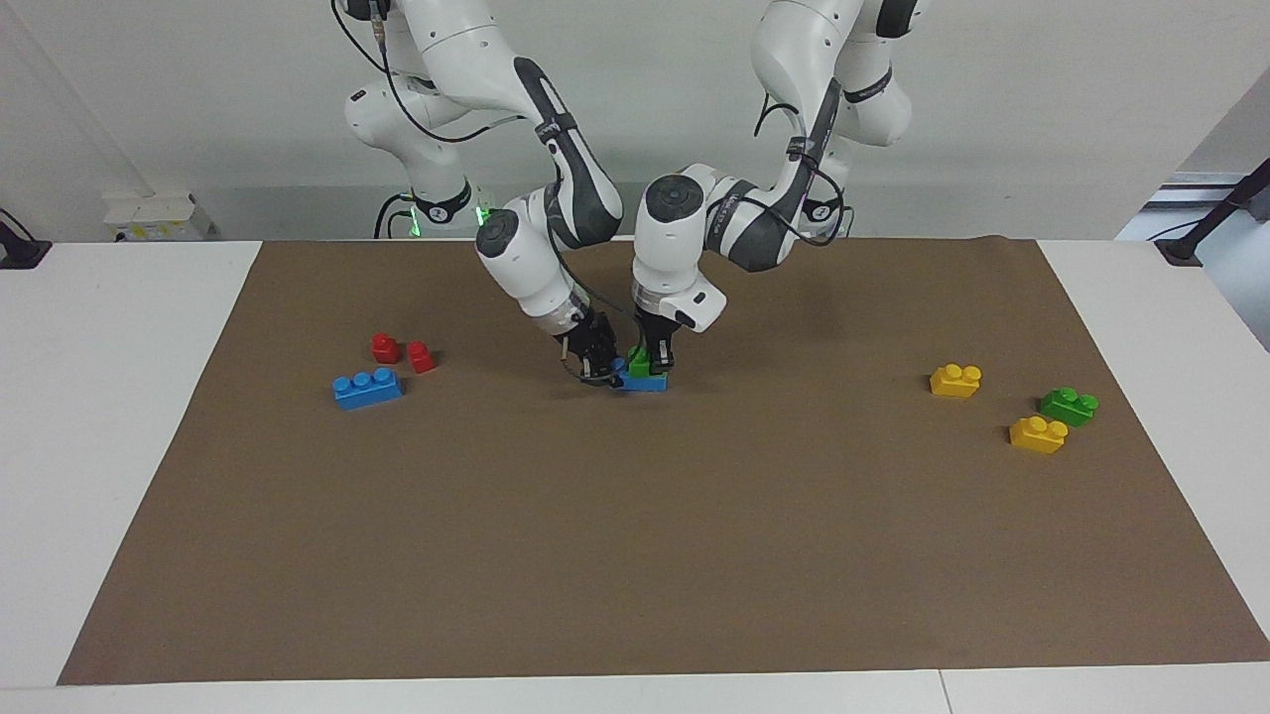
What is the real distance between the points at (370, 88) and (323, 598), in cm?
83.0
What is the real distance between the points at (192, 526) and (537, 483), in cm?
49.5
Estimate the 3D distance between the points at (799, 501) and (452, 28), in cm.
80.2
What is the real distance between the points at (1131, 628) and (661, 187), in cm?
86.8
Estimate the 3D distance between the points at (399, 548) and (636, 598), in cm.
34.6
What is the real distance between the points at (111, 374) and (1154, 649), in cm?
163.2
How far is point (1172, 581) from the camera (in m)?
0.867
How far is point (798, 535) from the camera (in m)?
0.894
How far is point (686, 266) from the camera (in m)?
0.764
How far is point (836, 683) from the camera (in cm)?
77.7
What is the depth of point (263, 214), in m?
1.942
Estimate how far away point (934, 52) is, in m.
1.616
